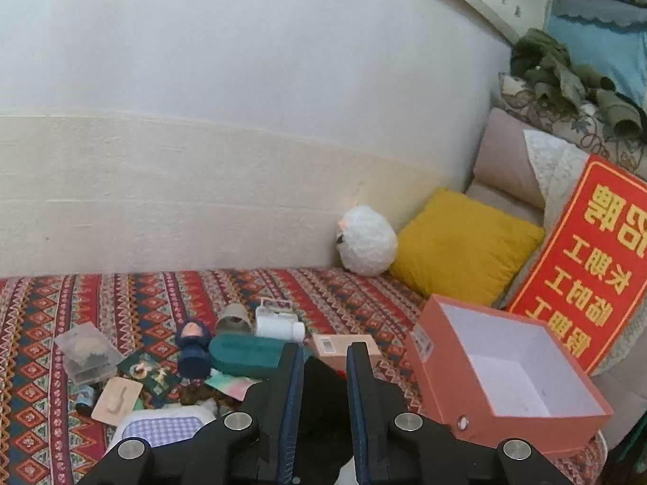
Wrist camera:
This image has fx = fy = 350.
Please determine how far apart the white plush toy at pixel (367, 243) and the cloth at pixel (557, 162) are. [centimeters] Number only.
56.5
teleop here, will the white plush toy fit between the pads at 27 cm open? Answer yes or no.
Yes.
